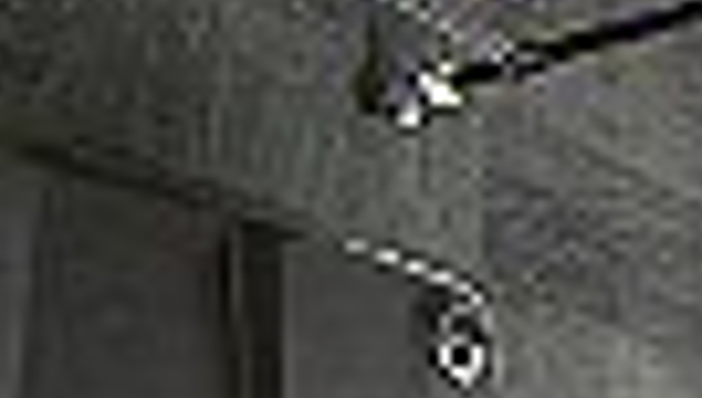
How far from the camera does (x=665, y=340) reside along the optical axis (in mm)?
1506

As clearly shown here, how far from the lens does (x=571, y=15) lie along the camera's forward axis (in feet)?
4.72

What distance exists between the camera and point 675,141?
63.77 inches

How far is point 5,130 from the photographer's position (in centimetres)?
81.5

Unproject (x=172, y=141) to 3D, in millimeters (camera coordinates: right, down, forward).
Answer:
(-181, -58, 943)

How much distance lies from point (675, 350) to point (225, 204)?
2.742 feet

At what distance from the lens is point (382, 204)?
1142 millimetres

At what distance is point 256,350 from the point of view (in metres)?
0.65

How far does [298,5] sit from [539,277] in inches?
19.92

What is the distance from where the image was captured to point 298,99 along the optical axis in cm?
106.9

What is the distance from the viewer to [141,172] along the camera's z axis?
0.91 metres

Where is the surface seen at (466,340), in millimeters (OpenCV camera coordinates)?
(85, 107, 758)

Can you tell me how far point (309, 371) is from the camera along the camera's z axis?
655 millimetres

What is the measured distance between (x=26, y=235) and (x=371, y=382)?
28.1cm

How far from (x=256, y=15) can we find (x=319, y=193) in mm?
213

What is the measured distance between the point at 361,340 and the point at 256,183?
0.35m

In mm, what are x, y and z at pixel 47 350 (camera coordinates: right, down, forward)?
(-183, 92, 555)
